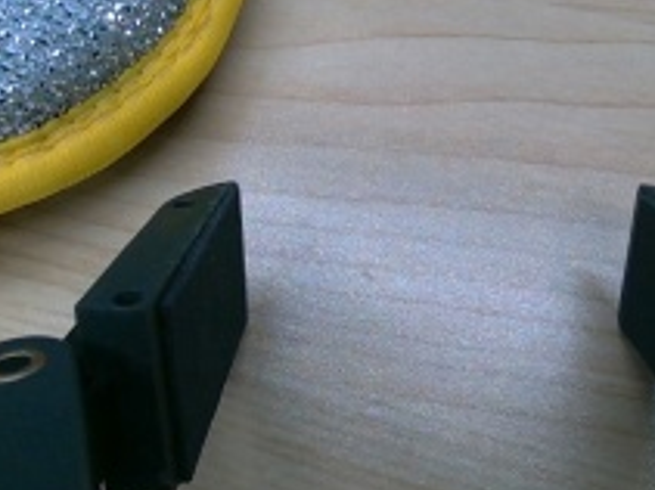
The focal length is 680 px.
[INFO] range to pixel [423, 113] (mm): 129
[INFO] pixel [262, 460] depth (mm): 105
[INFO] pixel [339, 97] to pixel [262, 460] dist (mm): 68
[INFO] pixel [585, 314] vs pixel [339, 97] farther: pixel [339, 97]
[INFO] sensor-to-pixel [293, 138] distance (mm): 128
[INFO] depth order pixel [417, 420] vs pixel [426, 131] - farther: pixel [426, 131]
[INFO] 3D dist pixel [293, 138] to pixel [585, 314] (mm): 62
